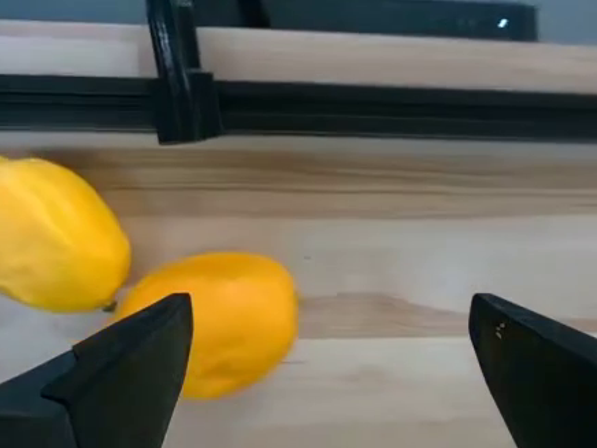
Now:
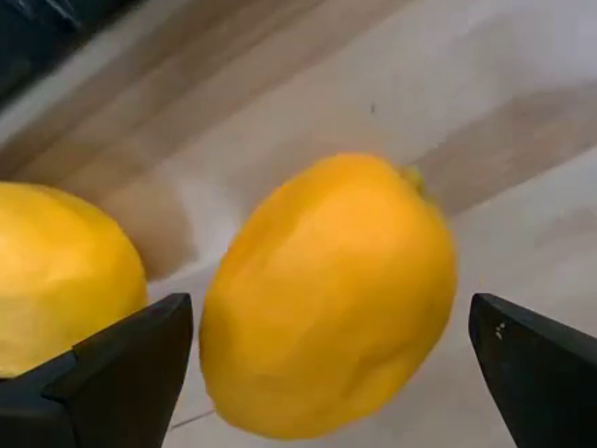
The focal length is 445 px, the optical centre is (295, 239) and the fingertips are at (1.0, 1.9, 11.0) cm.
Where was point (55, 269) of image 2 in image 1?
[94, 243]
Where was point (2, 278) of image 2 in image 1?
[64, 232]
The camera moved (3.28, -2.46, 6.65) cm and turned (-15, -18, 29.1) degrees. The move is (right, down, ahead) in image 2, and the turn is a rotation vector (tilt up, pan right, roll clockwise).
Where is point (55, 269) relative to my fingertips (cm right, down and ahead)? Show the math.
Match in image 1: (94, 243)
Lens distortion: small
Corrected for the turn = (94, 243) rotated by (15, 18, -29.1) degrees = (237, 191)
Disparity in x = 237 - 55 = 182 px
Pixels from centre = 237 - 295 = -58 px
Depth = (focal length * move right - pixels from centre * move ahead) / disparity = (445 * 3.28 - (-58) * 6.65) / 182 = (1459.6 - (-385.7)) / 182 = 1845.3 / 182 = 10.1 cm
Right of the camera = (x - centre x) * depth / focal length = (55 - 295) * 10.1 / 445 = -5.4 cm
Down from the camera = (y - centre y) * depth / focal length = (269 - 239) * 10.1 / 445 = 0.7 cm
From the fingertips = (right, down, depth) - fingertips = (-5.4, 0.7, 10.1) - (1.0, 1.9, 11.0) = (-6.4, -1.2, -0.9) cm
Between the fingers? no
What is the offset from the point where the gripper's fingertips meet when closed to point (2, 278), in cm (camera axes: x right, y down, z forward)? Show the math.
Match in image 1: (64, 232)
Lens distortion: small
Corrected for the turn = (64, 232) rotated by (15, 18, -29.1) degrees = (210, 195)
Disparity in x = 210 - 2 = 208 px
Pixels from centre = 210 - 295 = -85 px
Depth = (focal length * move right - pixels from centre * move ahead) / disparity = (445 * 3.28 - (-85) * 6.65) / 208 = (1459.6 - (-565.25)) / 208 = 2024.85 / 208 = 9.7 cm
Right of the camera = (x - centre x) * depth / focal length = (2 - 295) * 9.7 / 445 = -6.4 cm
Down from the camera = (y - centre y) * depth / focal length = (278 - 239) * 9.7 / 445 = 0.9 cm
From the fingertips = (right, down, depth) - fingertips = (-6.4, 0.9, 9.7) - (1.0, 1.9, 11.0) = (-7.4, -1.0, -1.3) cm
Between the fingers? no
